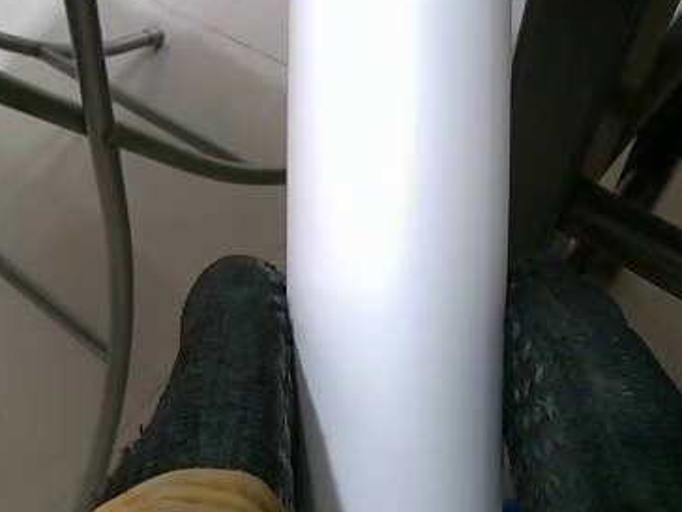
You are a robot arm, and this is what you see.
How far into the scene is point (311, 205), counting from the camera?
(a) 15 centimetres
(b) 4 centimetres
(c) 2 centimetres
(d) 8 centimetres
(d)
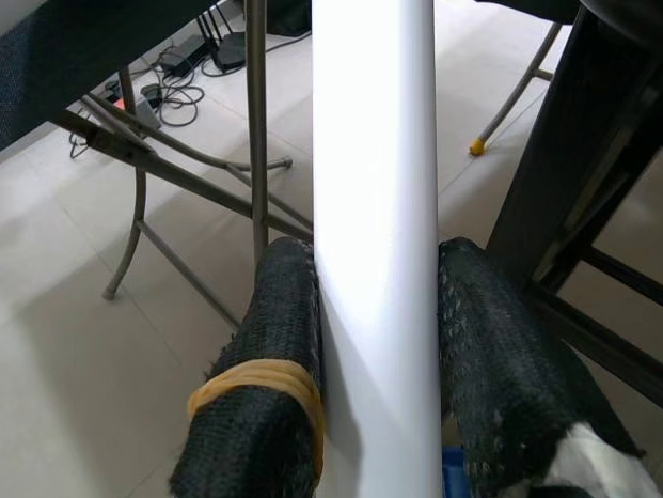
How far into the scene is point (94, 467), counting from the camera?
(a) 41 centimetres
(b) 166 centimetres
(c) 20 centimetres
(d) 82 centimetres
(d)
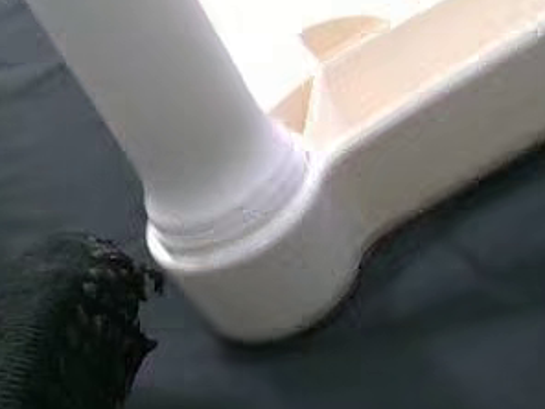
How far into the scene is point (192, 23), counting from the camera?
(a) 8 centimetres
(b) 16 centimetres
(c) 11 centimetres
(d) 6 centimetres
(b)
